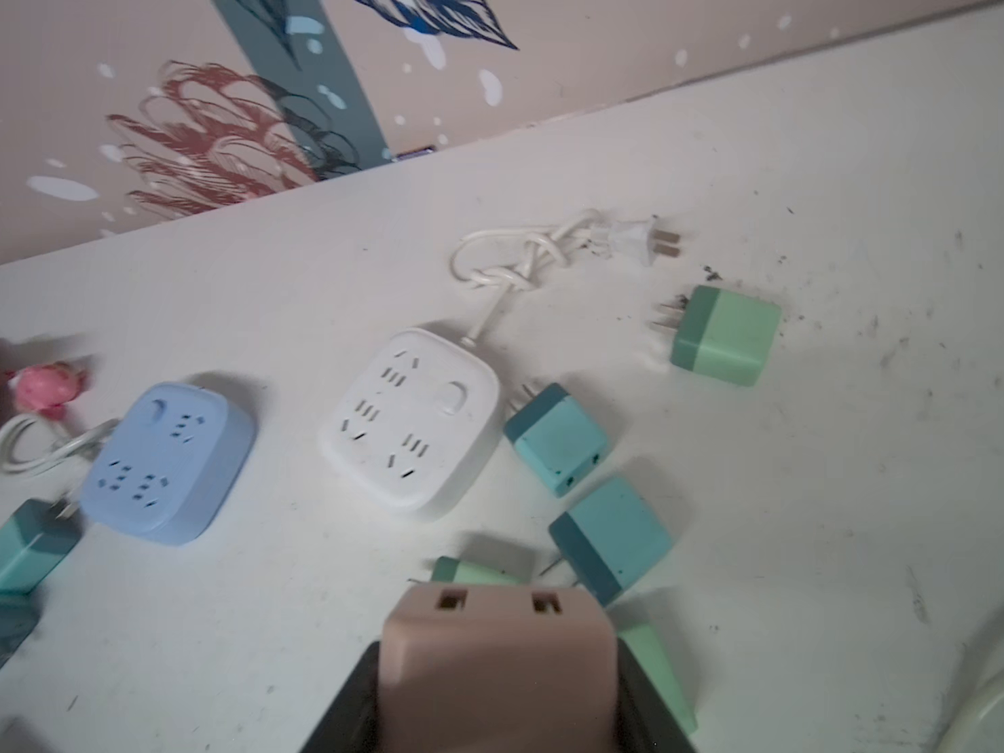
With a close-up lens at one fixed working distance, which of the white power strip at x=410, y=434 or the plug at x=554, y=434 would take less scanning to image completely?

The plug.

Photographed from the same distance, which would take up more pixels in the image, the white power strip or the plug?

The white power strip.

